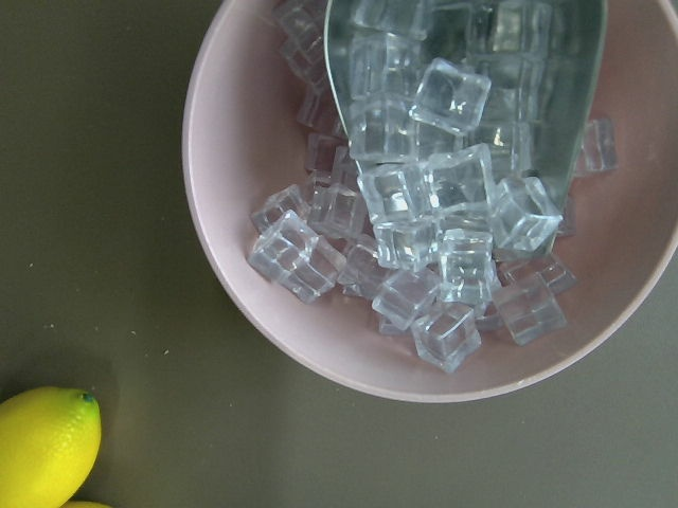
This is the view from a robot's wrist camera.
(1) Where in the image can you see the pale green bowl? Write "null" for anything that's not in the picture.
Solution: null
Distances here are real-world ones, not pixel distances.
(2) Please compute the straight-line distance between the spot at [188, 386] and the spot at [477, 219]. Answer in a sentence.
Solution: The spot at [188, 386] and the spot at [477, 219] sit about 21.2cm from each other.
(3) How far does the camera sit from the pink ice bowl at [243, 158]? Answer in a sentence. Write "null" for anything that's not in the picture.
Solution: Seen from the camera, the pink ice bowl at [243, 158] lies at a depth of 23.4cm.
